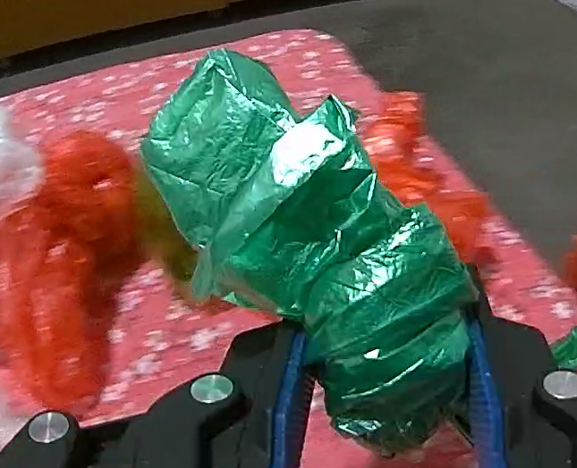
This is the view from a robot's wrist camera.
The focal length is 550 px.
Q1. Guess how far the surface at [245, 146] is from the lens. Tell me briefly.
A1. The surface at [245, 146] sits about 0.098 m away.

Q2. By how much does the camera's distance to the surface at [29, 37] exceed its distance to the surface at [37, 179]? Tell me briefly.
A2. Just about 1.233 m.

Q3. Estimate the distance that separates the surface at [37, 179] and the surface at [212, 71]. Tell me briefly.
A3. Roughly 0.173 m.

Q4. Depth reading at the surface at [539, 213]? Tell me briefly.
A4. About 0.998 m.

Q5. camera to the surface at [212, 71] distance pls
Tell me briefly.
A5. Its depth is about 0.104 m.

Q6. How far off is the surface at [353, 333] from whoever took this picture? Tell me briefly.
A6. 0.092 m from the camera.

